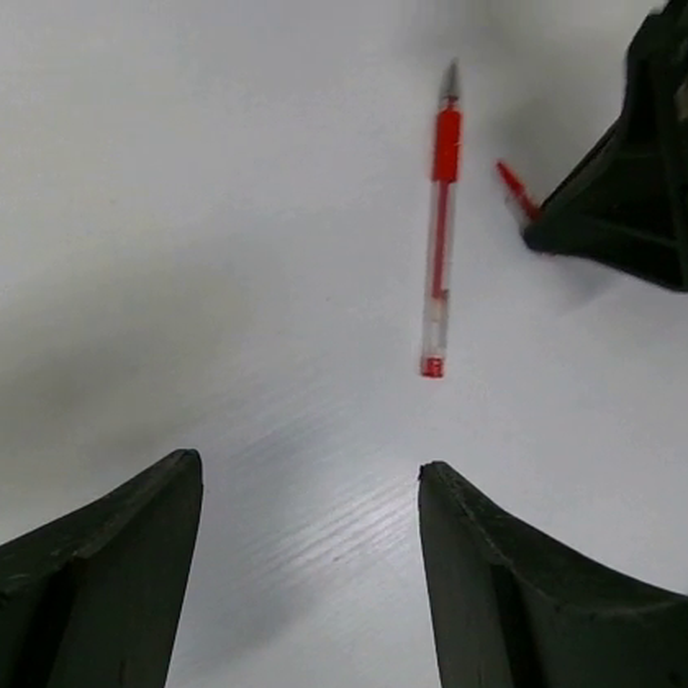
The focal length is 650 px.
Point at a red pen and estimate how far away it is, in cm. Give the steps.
Position in the image: (448, 126)
Edge pixels: (431, 377), (452, 62)
Size in pixels = sqrt((452 - 431)^2 + (377 - 62)^2) = 316 px
Actual size: about 13.8 cm
Distance from the camera = focal length * actual size / size in pixels = 650 * 13.8 / 316 = 28.4 cm
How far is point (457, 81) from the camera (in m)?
0.281
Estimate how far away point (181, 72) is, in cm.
22.1
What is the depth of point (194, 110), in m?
0.223
